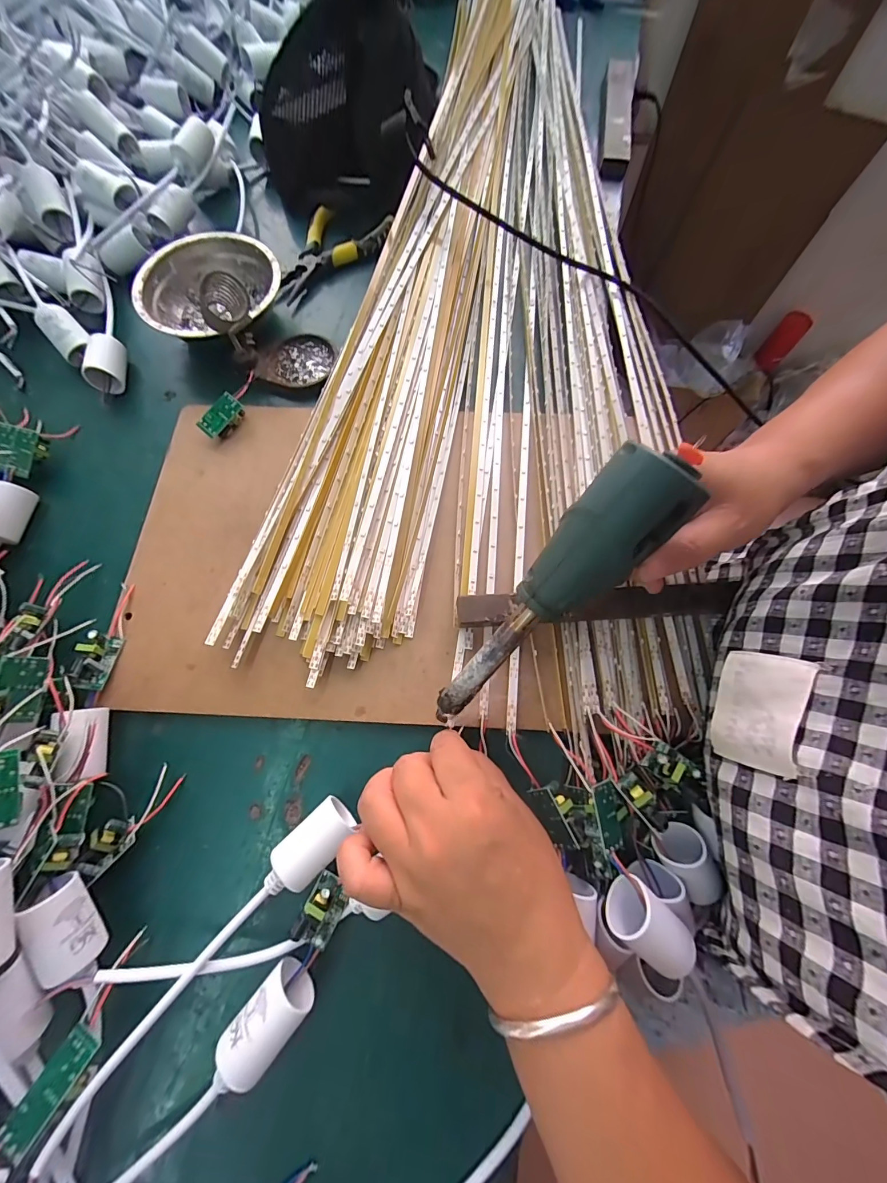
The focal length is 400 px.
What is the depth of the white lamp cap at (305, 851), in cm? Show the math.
Endpoints: (269, 889), (348, 810)
Real size ~ 6.7 cm
Size in pixels = sqrt((348 - 269)**2 + (889 - 810)**2) = 112 px
Depth = focal length * real size / size in pixels = 400 * 6.7 / 112 = 23.9 cm
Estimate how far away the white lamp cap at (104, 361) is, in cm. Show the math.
Endpoints: (105, 333), (105, 395)
Real size ~ 5.6 cm
Size in pixels = 395 - 333 = 62 px
Depth = focal length * real size / size in pixels = 400 * 5.6 / 62 = 36.1 cm
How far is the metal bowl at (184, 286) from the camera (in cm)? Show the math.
Endpoints: (132, 285), (280, 285)
Real size ~ 14.2 cm
Size in pixels = 280 - 132 = 148 px
Depth = focal length * real size / size in pixels = 400 * 14.2 / 148 = 38.4 cm
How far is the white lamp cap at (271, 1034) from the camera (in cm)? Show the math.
Endpoints: (308, 971), (219, 1089)
Real size ~ 7.9 cm
Size in pixels = sqrt((308 - 219)**2 + (1089 - 971)**2) = 148 px
Depth = focal length * real size / size in pixels = 400 * 7.9 / 148 = 21.4 cm
